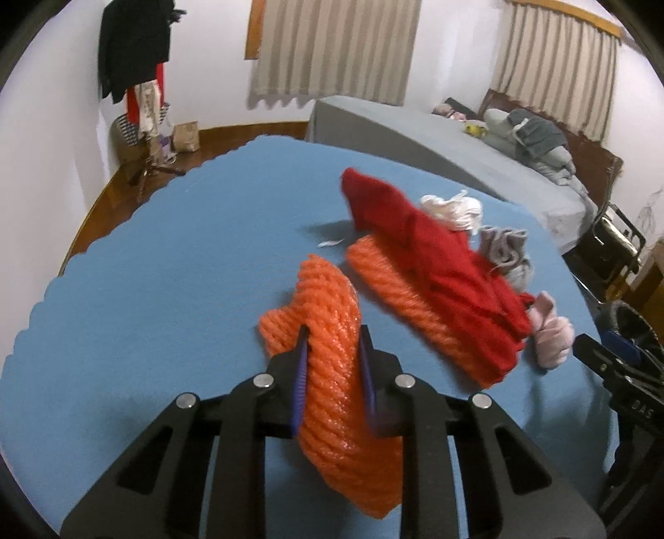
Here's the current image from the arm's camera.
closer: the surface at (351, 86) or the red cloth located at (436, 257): the red cloth located at (436, 257)
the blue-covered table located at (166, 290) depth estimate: 16 centimetres
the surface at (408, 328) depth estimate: 17 centimetres
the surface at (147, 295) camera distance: 16 centimetres
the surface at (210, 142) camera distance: 186 centimetres
